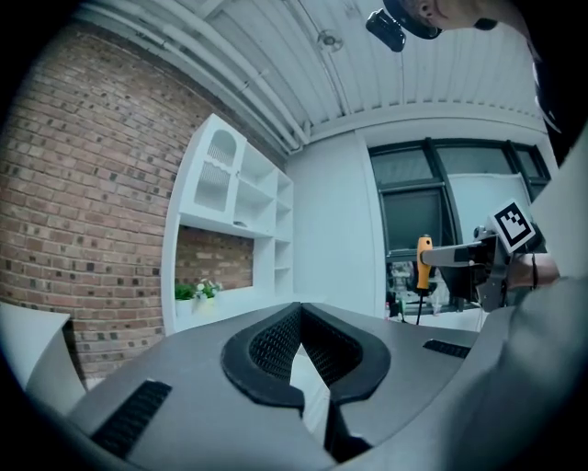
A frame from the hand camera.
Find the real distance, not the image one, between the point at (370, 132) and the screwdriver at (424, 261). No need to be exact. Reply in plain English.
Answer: The estimated distance from the screwdriver at (424, 261) to the point at (370, 132) is 2.0 metres.
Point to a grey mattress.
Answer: I can't spot any grey mattress.
